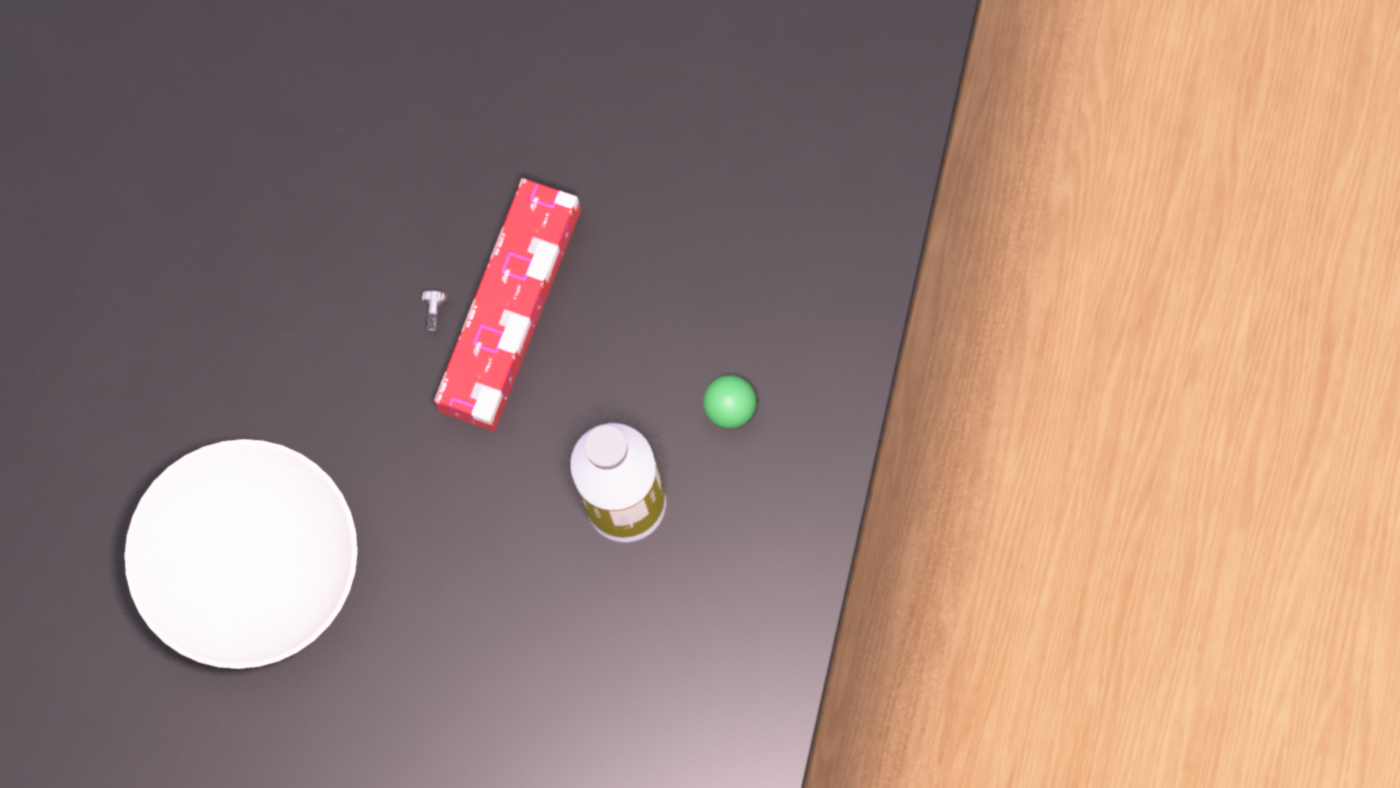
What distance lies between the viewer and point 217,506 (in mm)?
4082

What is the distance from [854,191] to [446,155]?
12.39 inches

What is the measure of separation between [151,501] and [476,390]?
0.844ft

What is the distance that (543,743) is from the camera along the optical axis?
13.222 ft

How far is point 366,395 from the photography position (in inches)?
161.54

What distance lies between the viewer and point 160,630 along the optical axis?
4.023 meters

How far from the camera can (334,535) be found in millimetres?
4054

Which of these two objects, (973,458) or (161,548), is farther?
(973,458)

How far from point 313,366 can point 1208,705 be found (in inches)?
40.62

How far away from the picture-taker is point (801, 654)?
4.034m

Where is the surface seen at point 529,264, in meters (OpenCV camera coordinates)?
(-0.129, -0.098, 4.081)

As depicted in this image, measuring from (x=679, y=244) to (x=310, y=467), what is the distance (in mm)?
331

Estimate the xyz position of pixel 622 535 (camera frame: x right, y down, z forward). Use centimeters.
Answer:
(-5.8, 10.6, 404.1)

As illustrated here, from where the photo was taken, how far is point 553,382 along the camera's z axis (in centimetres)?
409.6

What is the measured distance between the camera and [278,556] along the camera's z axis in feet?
13.364

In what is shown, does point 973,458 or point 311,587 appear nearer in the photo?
point 311,587

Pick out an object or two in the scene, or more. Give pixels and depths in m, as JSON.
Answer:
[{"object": "bowl", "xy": [241, 553], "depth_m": 4.076}, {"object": "box", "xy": [508, 304], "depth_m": 4.075}]
